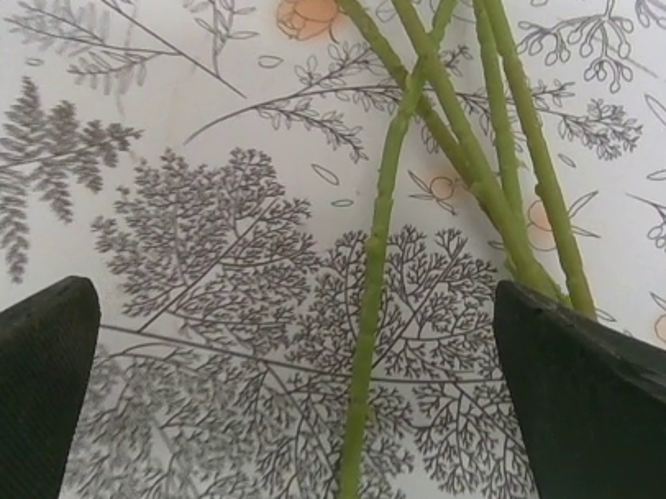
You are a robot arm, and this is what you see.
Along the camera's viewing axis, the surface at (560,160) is 189 millimetres out.
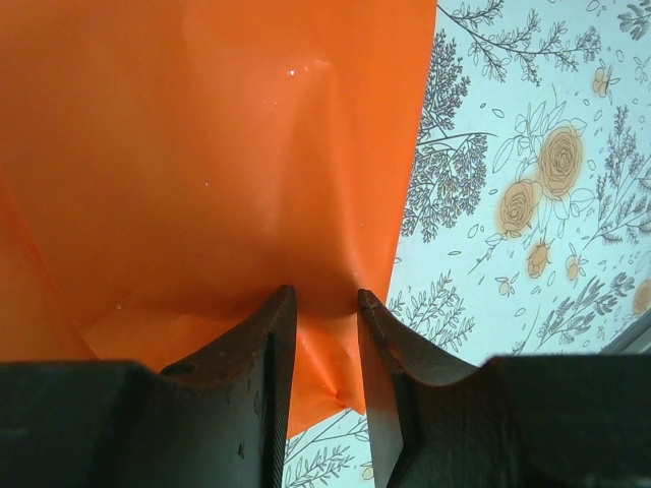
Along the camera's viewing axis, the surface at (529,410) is 31 millimetres out.
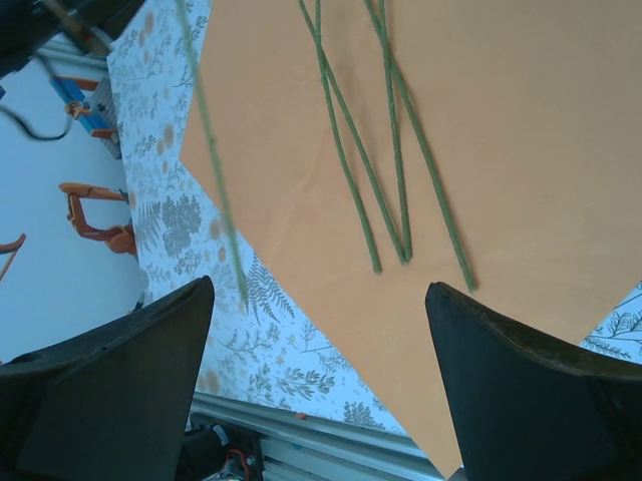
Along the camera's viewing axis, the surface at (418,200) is 326 millimetres out.
